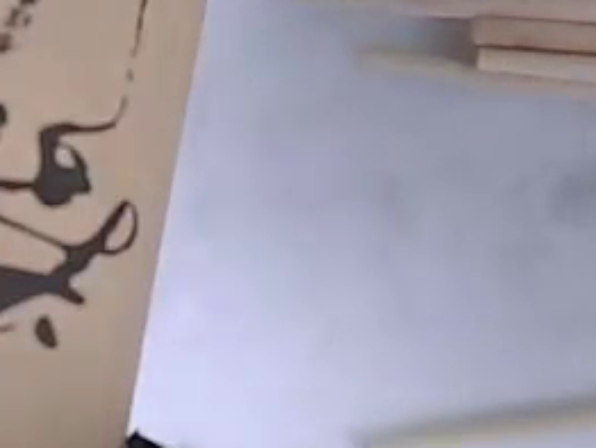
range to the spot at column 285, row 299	23.5 centimetres
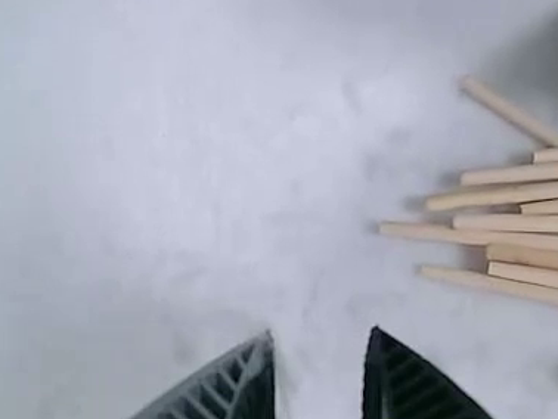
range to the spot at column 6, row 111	28.9 centimetres
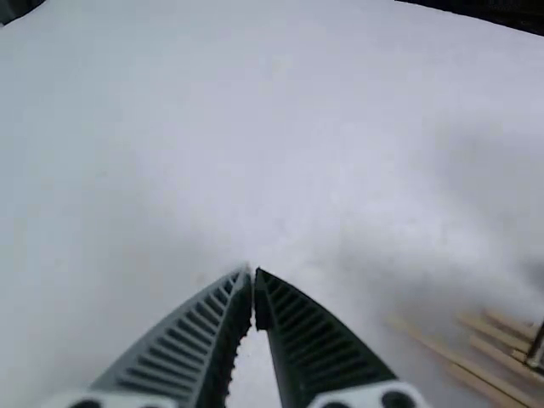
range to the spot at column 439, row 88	32.8 centimetres
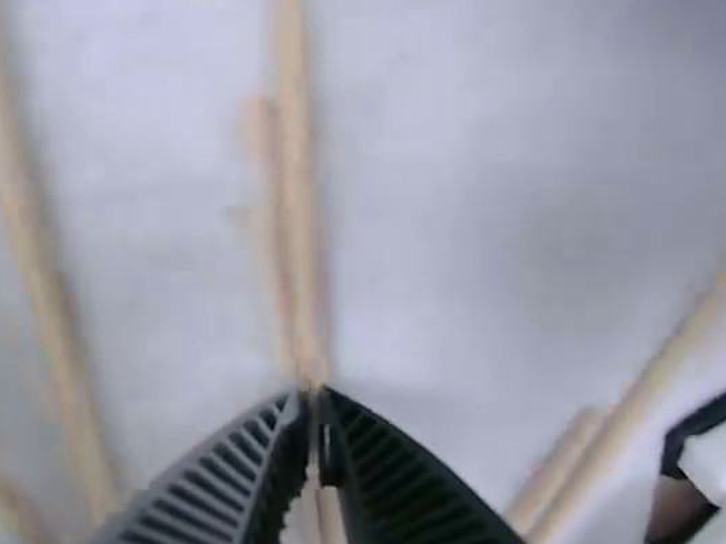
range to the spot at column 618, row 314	13.8 centimetres
